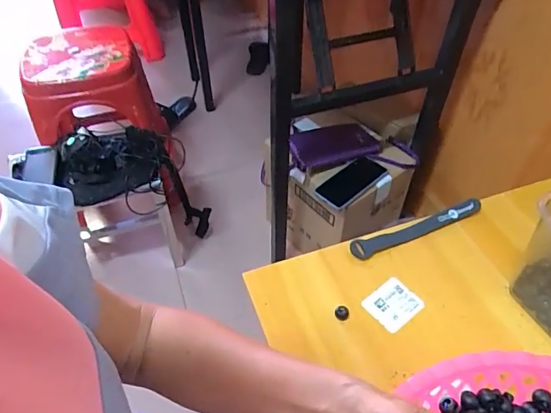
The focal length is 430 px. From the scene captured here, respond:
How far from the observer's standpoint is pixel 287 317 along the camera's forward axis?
19.34 inches

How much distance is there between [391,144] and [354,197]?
0.746 feet

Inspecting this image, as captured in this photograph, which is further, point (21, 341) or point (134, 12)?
point (134, 12)

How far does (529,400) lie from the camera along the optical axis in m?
0.372

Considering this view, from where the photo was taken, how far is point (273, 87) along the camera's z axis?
104.5 centimetres

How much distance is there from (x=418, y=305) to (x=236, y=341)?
26.1 cm

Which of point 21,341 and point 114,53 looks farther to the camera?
point 114,53

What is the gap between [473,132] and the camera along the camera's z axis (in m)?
0.982

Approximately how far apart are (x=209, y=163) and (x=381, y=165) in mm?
730

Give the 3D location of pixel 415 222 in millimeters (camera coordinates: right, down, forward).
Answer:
(192, 22, 588)

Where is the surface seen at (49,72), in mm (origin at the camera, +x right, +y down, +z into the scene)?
(-547, -324, 1034)

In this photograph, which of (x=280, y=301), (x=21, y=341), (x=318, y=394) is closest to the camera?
(x=21, y=341)

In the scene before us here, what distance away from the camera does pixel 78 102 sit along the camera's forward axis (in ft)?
3.385

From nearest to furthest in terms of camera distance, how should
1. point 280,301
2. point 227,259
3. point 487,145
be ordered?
point 280,301 < point 487,145 < point 227,259

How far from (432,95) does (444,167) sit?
0.691 ft

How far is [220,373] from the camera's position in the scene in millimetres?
318

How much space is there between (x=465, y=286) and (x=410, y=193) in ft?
2.134

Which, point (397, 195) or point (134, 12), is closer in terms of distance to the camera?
point (397, 195)

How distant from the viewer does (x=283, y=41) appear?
0.904m

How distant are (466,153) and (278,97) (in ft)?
1.554

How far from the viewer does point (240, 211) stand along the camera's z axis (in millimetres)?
1413

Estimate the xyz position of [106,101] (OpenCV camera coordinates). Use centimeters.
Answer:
(-40.6, -25.2, 102.8)

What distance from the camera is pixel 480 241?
1.804 feet
